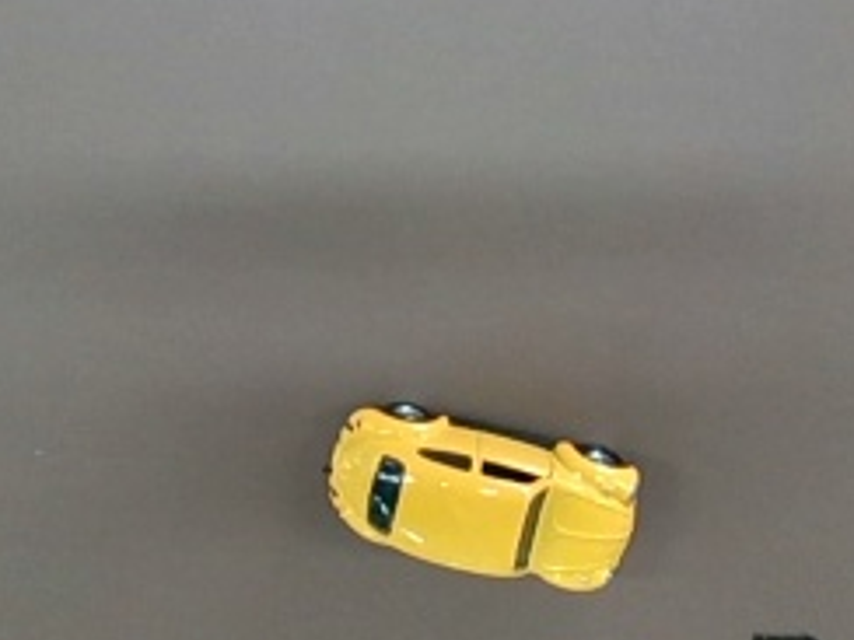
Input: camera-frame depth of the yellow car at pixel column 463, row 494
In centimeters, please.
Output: 44.4 cm
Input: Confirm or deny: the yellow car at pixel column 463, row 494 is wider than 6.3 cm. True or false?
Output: False
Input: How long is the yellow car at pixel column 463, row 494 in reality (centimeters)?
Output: 10.3 cm
